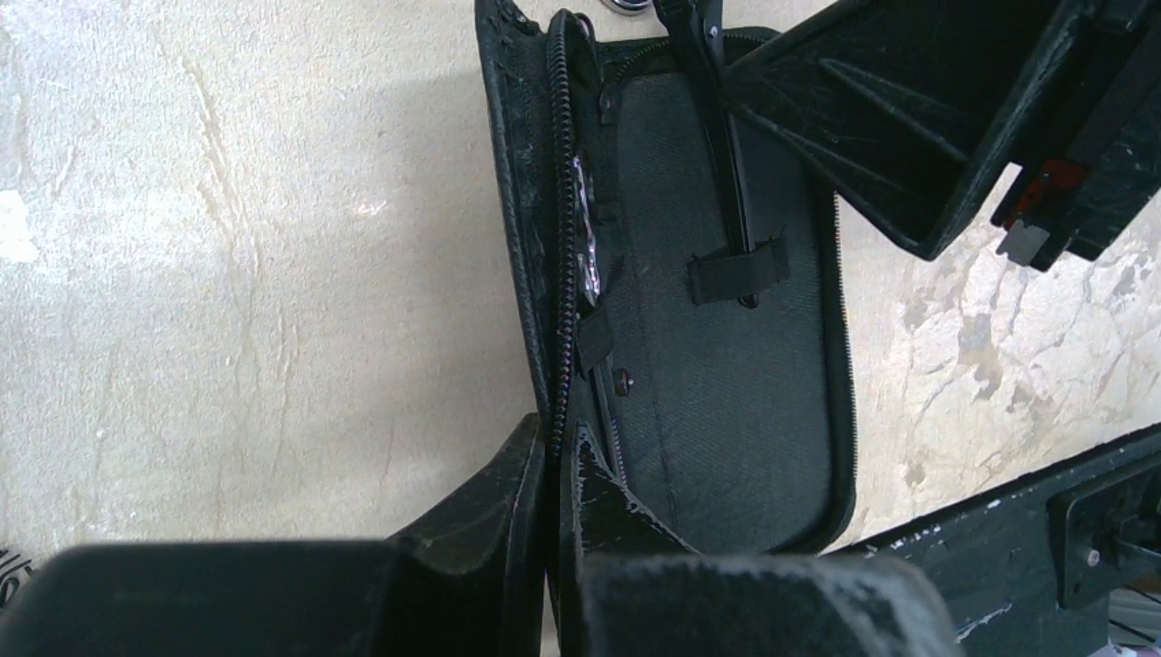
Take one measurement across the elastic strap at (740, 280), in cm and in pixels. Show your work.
Real size ≈ 1.7 cm
Edge pixels: (735, 254), (744, 297)
Apparent size = √((744 - 735)² + (297 - 254)²) = 44 px
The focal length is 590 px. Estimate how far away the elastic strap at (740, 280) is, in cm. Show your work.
Distance = focal length × real size / apparent size = 590 × 1.7 / 44 = 22.8 cm
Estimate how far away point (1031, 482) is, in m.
0.326
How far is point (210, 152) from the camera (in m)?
0.161
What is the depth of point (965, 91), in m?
0.122
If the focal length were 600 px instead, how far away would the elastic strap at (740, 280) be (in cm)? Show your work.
Distance = focal length × real size / apparent size = 600 × 1.7 / 44 = 23.2 cm
